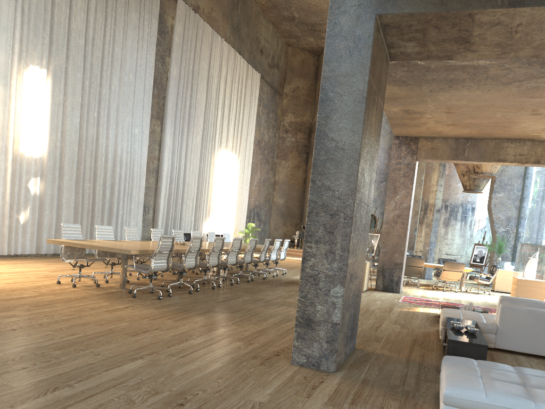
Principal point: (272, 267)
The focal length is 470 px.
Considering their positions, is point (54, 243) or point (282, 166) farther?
point (282, 166)

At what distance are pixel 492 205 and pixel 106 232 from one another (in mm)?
13588

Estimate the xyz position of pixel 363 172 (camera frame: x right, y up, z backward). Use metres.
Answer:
(0.87, 0.91, -4.50)

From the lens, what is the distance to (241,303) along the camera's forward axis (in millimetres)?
7815

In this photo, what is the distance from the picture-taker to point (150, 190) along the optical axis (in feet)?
51.8

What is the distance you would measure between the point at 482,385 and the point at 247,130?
20.5 metres

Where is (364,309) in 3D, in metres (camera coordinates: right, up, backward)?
(1.68, -0.76, -8.49)

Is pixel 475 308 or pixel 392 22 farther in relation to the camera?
pixel 475 308

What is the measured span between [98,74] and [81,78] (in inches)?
27.4

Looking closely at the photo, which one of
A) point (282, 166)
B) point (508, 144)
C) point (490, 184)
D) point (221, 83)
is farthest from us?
point (282, 166)

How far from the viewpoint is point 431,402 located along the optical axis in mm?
3865

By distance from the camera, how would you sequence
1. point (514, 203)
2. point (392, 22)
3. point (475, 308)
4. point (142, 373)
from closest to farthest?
point (142, 373), point (392, 22), point (475, 308), point (514, 203)

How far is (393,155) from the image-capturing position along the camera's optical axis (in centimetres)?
1156

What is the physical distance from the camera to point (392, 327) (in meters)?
7.04

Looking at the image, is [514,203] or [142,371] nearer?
[142,371]

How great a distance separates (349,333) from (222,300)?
3.46m

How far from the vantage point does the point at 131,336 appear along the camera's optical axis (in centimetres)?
496

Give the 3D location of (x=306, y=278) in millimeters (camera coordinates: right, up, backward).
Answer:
(328, -100, -4467)

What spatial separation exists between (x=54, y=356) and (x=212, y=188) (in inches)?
629

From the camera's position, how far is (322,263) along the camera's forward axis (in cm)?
441

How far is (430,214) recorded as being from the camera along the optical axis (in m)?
17.1

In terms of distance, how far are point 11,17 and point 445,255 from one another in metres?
20.5

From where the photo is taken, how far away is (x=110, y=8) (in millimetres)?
12756
